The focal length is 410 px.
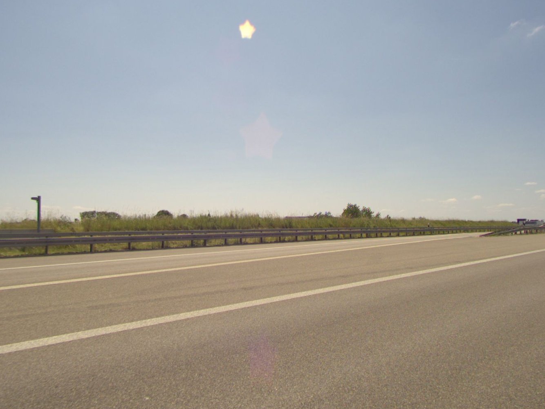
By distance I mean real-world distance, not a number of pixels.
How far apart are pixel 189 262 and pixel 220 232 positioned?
1143 centimetres

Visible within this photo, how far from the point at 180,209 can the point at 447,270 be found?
17.4m

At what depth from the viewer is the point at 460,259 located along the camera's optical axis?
1474 centimetres

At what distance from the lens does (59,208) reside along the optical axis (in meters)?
19.5

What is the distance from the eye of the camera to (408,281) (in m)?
9.56

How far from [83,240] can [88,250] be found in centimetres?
71

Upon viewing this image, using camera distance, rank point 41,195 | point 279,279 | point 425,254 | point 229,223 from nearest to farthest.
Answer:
point 279,279
point 425,254
point 41,195
point 229,223

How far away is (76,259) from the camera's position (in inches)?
535

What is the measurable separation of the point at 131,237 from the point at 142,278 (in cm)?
1083

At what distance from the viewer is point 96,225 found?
21.1m

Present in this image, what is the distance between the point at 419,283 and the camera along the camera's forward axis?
30.4 ft

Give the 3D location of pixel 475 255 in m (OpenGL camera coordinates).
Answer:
(7.88, -1.91, -16.76)

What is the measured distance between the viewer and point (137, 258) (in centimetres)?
1389

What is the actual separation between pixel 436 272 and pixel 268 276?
469 centimetres

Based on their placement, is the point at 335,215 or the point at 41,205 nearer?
the point at 41,205

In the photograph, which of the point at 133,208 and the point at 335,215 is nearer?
the point at 133,208

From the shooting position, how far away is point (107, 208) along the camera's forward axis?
21.7 m

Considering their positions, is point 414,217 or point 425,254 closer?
point 425,254

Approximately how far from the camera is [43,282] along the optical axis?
27.0 ft

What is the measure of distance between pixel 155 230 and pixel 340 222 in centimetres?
2393

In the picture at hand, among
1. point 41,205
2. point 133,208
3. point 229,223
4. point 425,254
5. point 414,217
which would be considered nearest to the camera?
point 425,254

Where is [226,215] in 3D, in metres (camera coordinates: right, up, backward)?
(-3.39, -0.77, -29.39)

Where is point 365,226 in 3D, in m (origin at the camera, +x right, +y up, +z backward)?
(8.34, -1.94, -38.08)
